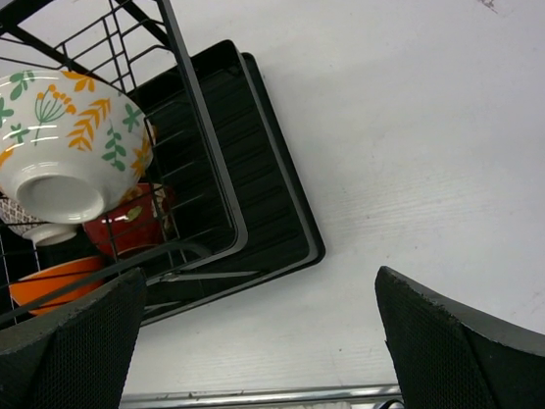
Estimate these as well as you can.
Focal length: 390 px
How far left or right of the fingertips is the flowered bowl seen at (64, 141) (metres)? Left: 0.123 m.
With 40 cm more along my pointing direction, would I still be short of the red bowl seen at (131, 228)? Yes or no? No.
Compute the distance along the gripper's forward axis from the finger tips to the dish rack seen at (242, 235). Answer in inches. 2.5 in.
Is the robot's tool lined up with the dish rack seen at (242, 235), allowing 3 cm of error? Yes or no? No.
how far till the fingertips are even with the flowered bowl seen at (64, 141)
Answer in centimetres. 10.8 cm.
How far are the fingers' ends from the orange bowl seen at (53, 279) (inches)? 15.7 in.
